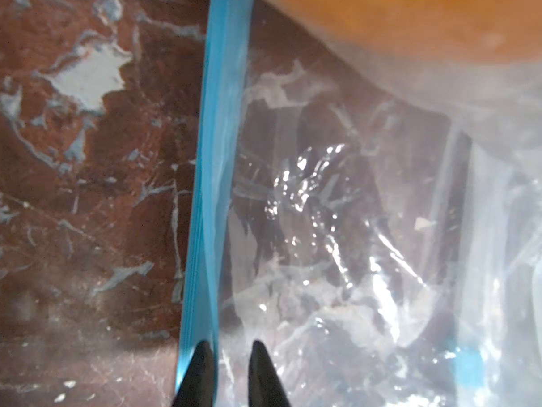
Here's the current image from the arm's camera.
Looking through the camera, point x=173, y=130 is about eight centimetres away.
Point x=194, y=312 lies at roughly ten centimetres from the camera.
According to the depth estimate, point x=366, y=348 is thirteen centimetres from the camera.
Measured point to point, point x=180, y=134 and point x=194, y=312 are six centimetres apart.
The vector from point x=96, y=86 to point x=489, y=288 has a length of sixteen centimetres.
